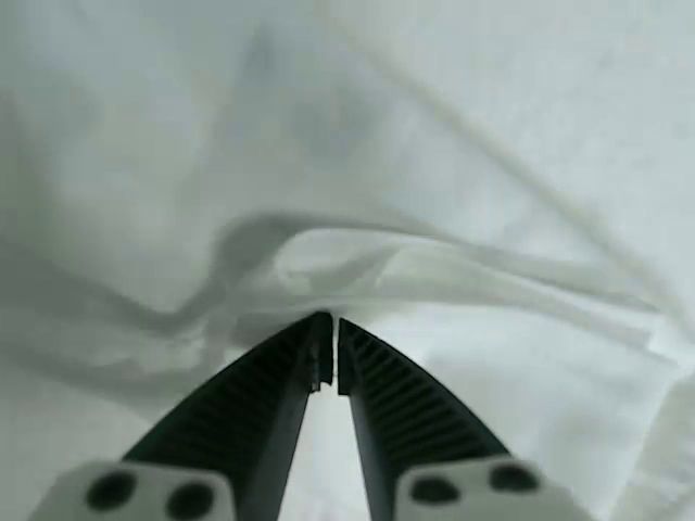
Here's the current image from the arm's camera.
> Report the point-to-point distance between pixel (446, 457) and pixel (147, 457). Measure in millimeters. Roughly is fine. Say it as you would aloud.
forty-nine millimetres
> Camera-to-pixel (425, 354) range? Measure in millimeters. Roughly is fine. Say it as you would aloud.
one hundred fifty-eight millimetres
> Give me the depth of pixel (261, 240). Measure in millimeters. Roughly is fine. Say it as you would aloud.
one hundred fifty-three millimetres
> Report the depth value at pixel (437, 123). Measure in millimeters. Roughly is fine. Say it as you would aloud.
one hundred thirty-nine millimetres
